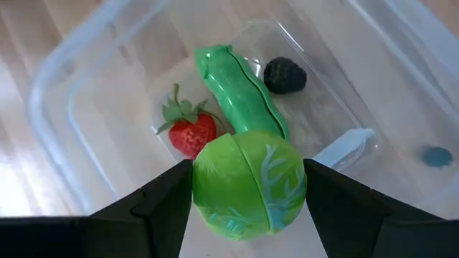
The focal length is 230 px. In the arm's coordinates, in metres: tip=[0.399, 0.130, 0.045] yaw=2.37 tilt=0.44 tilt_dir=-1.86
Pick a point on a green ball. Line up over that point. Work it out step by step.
Green ball: pixel (249, 184)
Going straight down, the gripper lands at: (252, 171)
Offset right in the image ≈ 0.002 m
Offset up in the image ≈ -0.002 m
Image right, in the arm's axes = (cos(yaw), sin(yaw)) = (cos(2.37), sin(2.37)) = (-0.717, 0.697)
Image up, in the arm's axes = (-sin(yaw), cos(yaw)) = (-0.697, -0.717)
Move = offset right · image right + offset up · image up = 0.002 · (-0.717, 0.697) + (-0.002) · (-0.697, -0.717) = (0.000, 0.003) m
Goal = tip + move = (0.399, 0.130) + (0.000, 0.003) = (0.399, 0.133) m
Length of the move = √(0.000² + 0.003²) = 0.003 m
Lined up already (within 0.02 m)? 0.003 < 0.02, so yes
